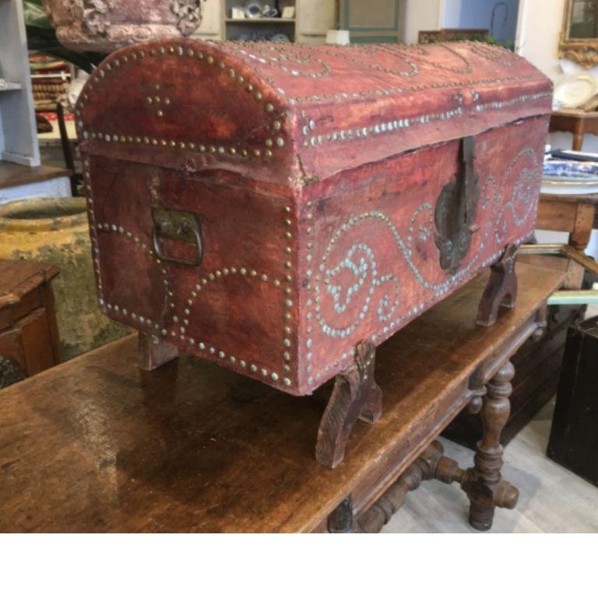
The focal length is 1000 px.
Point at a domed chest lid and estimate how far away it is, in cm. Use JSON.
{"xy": [298, 102], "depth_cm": 152.8}
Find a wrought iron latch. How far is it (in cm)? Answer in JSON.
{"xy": [459, 209], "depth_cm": 200.3}
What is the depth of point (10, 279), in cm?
244.5
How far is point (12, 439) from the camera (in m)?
1.79
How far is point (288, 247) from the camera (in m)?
1.57
